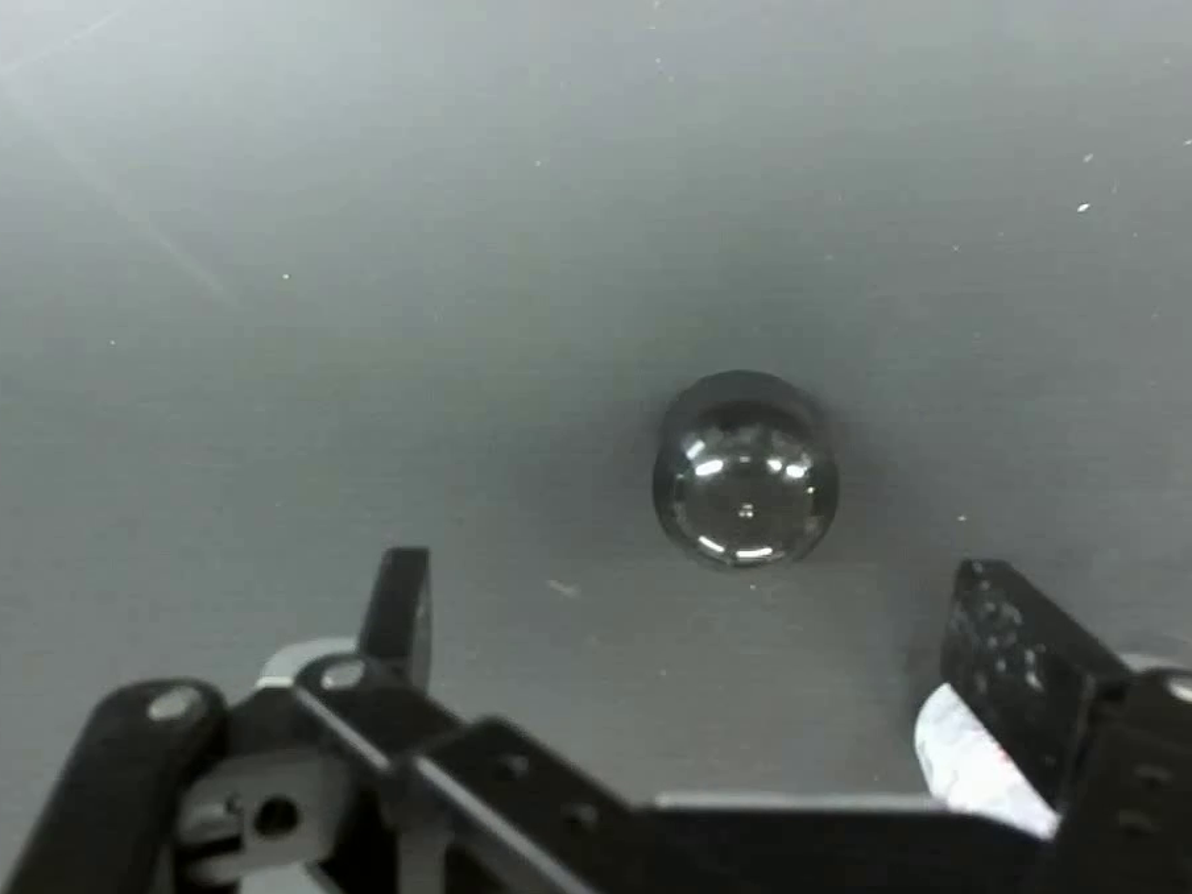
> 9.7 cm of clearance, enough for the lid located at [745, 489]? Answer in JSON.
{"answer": true}
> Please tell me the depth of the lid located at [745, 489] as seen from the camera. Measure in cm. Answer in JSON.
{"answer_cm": 26.5}
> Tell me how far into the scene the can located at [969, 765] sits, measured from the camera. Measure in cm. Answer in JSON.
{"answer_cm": 29.1}
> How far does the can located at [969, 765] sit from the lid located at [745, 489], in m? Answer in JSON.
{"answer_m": 0.114}
